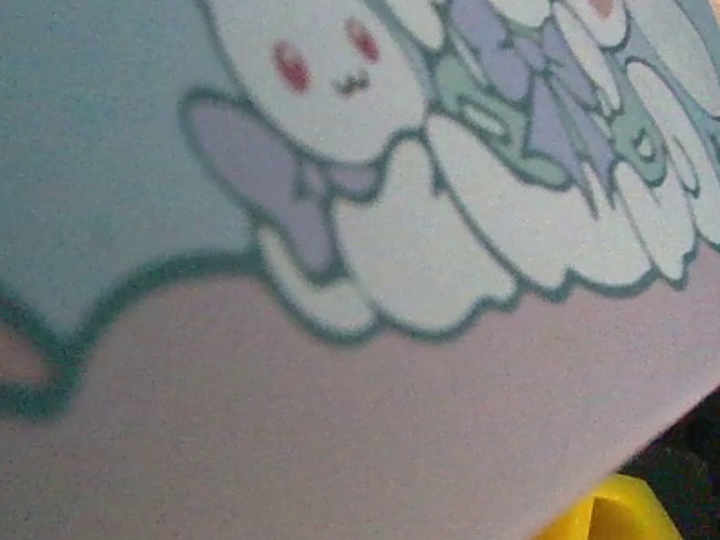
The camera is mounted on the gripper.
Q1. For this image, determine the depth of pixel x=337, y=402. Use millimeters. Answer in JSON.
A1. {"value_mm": 52}

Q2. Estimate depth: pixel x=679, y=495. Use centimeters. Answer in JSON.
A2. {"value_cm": 12.3}

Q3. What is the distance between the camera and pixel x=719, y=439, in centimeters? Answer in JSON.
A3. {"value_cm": 13.9}

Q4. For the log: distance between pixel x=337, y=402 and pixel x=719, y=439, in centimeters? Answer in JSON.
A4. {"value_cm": 11.4}

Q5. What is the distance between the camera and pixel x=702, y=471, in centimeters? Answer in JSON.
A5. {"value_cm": 12.5}

